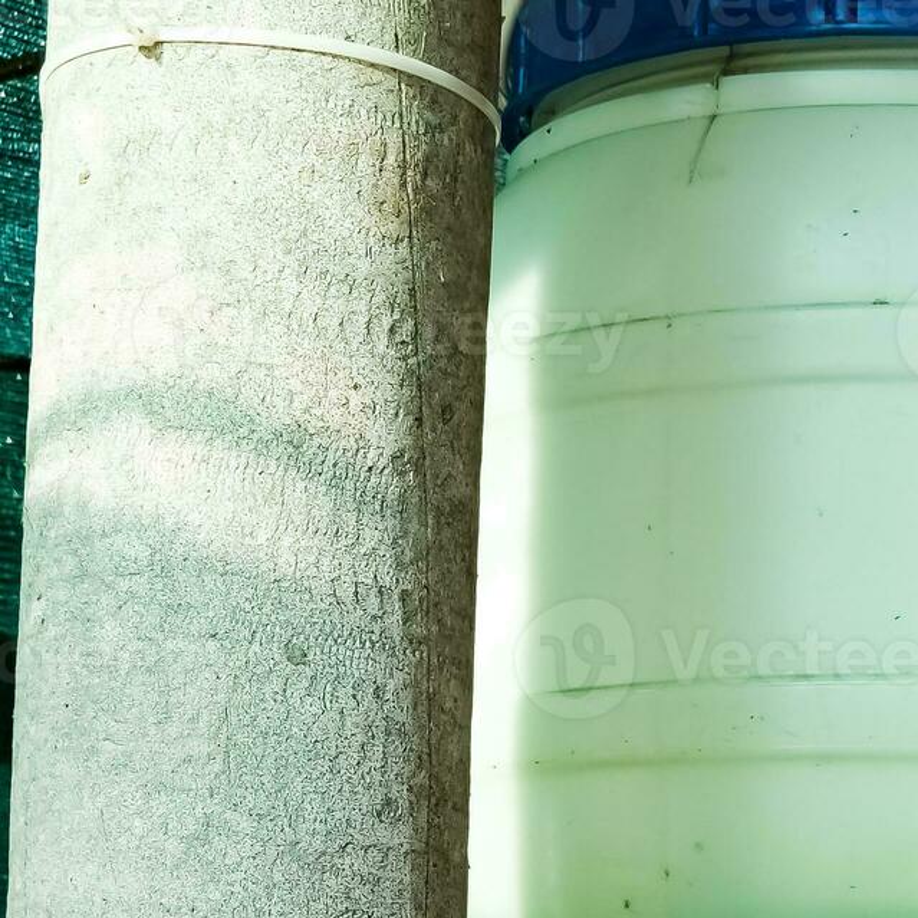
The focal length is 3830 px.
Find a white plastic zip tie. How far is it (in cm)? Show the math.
Location: (276, 43)
Endpoints: (48, 55), (494, 104)
Size in the image = √((494 − 48)² + (104 − 55)²) = 449 px
True size ≈ 16.7 cm
Distance = focal length × true size ÷ size in the image = 3830 × 16.7 ÷ 449 = 142.5 cm
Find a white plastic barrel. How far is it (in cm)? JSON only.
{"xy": [898, 552], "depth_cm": 159.0}
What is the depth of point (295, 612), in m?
1.389
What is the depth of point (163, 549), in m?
1.387
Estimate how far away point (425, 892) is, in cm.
141.1
